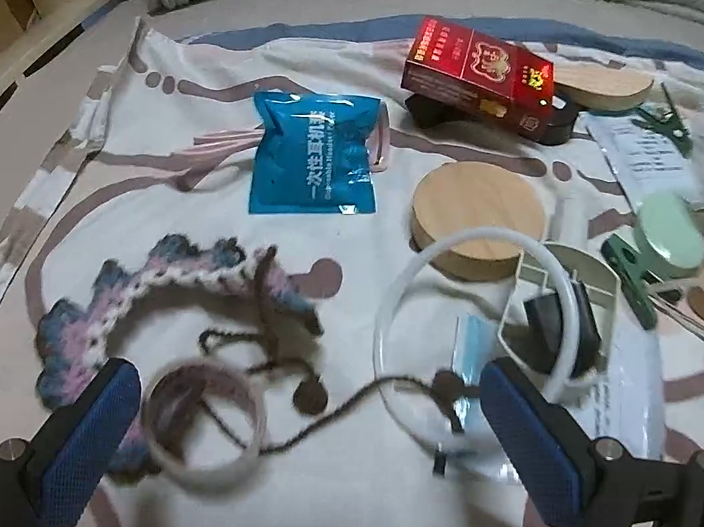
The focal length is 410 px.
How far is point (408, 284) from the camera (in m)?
0.18
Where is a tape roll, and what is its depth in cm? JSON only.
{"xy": [178, 389], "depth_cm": 13.6}
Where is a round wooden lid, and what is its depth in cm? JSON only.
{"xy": [600, 89], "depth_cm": 21.2}
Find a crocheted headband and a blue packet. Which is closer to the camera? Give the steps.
Crocheted headband: at (71, 335), depth ≈ 14.7 cm
Blue packet: at (311, 161), depth ≈ 20.2 cm
Comparison: 14.7 < 20.2
Closer to the camera: crocheted headband
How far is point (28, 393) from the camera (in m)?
0.15
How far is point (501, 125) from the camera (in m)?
0.21
